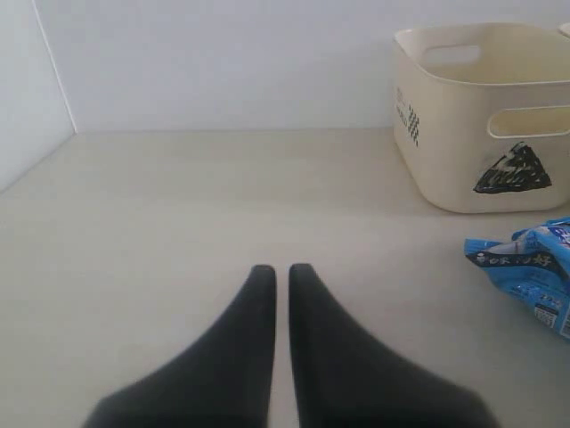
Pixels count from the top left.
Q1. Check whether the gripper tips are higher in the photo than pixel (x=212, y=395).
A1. Yes.

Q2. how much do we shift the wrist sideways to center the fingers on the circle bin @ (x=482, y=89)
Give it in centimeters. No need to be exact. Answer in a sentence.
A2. The left/right gap between the gripper fingers and the circle bin @ (x=482, y=89) measures 16 centimeters right.

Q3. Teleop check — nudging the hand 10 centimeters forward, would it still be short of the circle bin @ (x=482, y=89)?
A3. yes

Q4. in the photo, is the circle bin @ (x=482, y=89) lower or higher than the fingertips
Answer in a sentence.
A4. In the photo, the circle bin @ (x=482, y=89) appears higher than the fingertips.

